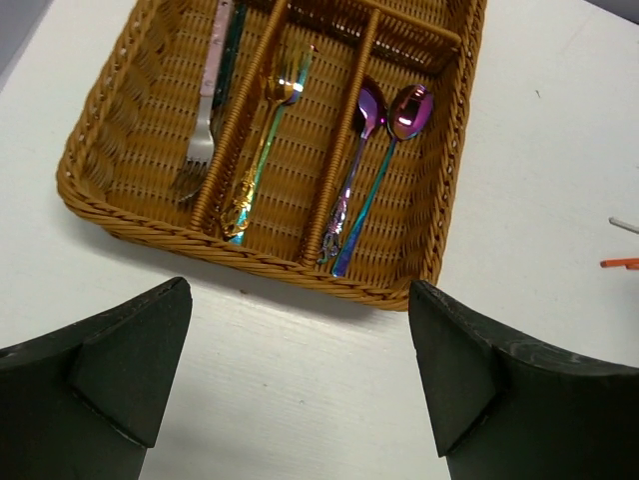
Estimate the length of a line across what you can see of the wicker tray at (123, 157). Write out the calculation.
Physical size ≈ 29.9 cm
Edge pixels: (88, 95), (459, 158)
Apparent size = √((459 - 88)² + (158 - 95)²) = 376 px
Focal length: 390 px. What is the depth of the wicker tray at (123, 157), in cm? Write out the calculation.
Depth = focal length × physical size / apparent size = 390 × 29.9 / 376 = 31.0 cm
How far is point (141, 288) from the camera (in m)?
0.32
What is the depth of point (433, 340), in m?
0.12
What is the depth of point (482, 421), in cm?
8.3
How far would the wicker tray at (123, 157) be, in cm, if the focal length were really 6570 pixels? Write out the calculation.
Depth = focal length × physical size / apparent size = 6570 × 29.9 / 376 = 522.5 cm
